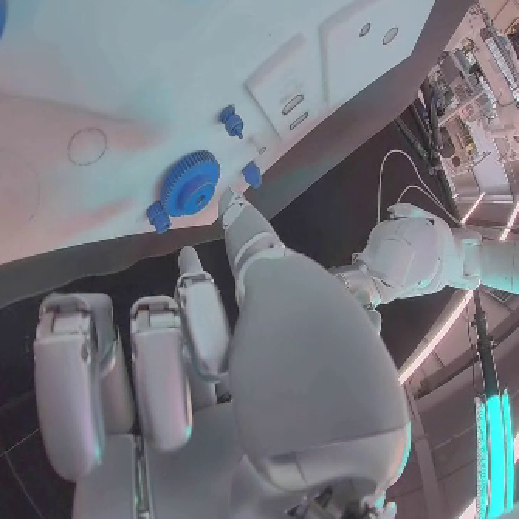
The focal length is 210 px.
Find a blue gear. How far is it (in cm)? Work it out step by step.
Position in the image: (192, 180)
Edge pixels: (174, 215), (206, 152)
Size in pixels = sqrt((206 - 174)^2 + (215 - 152)^2) = 71 px
True size ≈ 5.7 cm
Distance from the camera = focal length * true size / size in pixels = 210 * 5.7 / 71 = 16.9 cm
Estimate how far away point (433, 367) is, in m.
2.513
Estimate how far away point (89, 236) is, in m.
0.151
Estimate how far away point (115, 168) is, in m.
0.115
